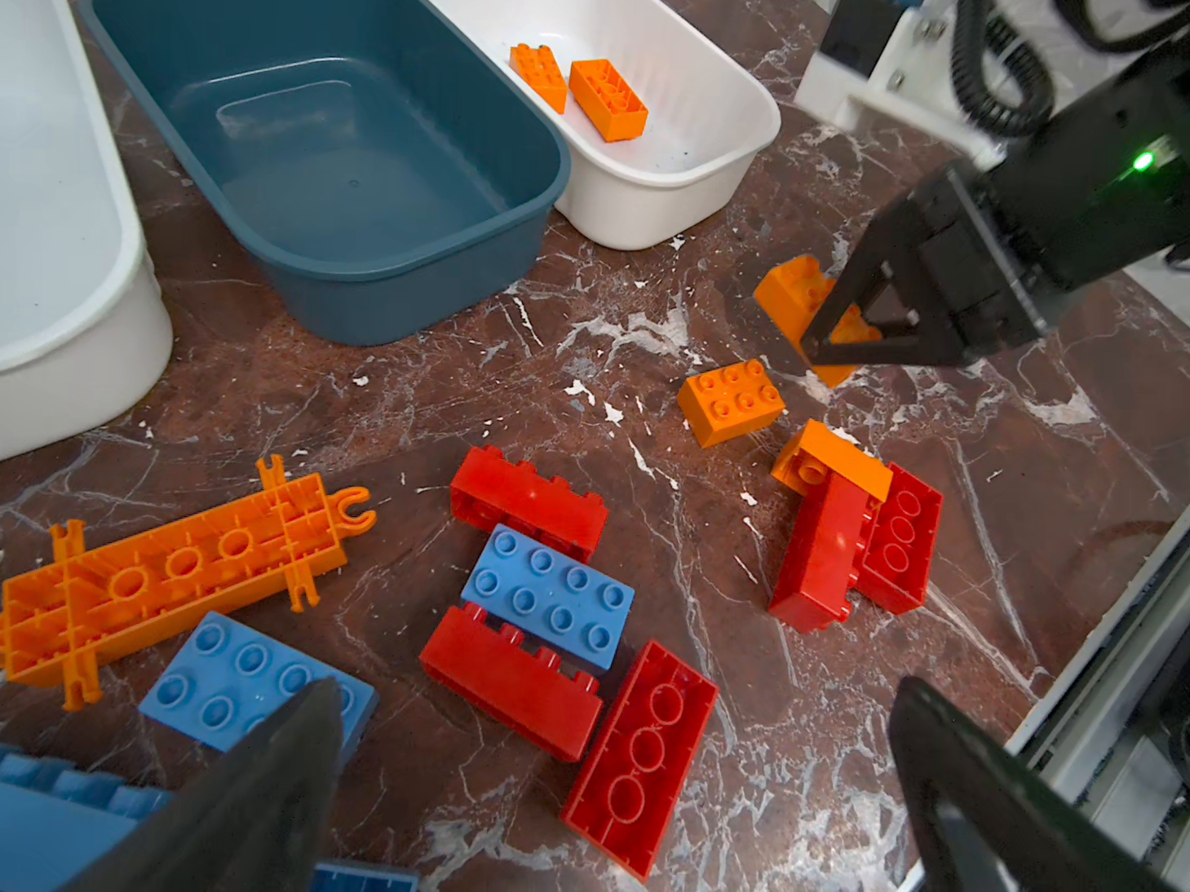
If something were placed exactly halfway between the blue brick seen at x=537, y=588 and the glossy studded orange brick seen at x=733, y=404, would it appear to the right of the blue brick seen at x=537, y=588?

yes

After rotating the picture a whole turn, is the glossy studded orange brick seen at x=733, y=404 on the right or left of the blue brick seen at x=537, y=588?

right

If the photo is rotated 90 degrees clockwise, which ends up farther right: the glossy studded orange brick seen at x=733, y=404 or the blue brick seen at x=537, y=588?

the glossy studded orange brick

